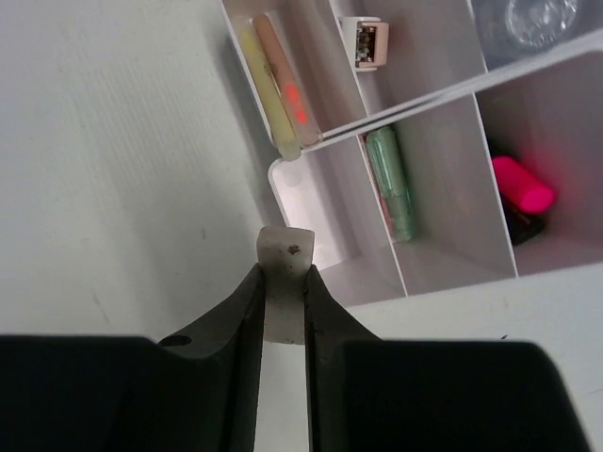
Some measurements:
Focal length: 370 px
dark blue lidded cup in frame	No.
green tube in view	Yes.
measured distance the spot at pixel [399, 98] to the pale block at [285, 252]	167 millimeters.
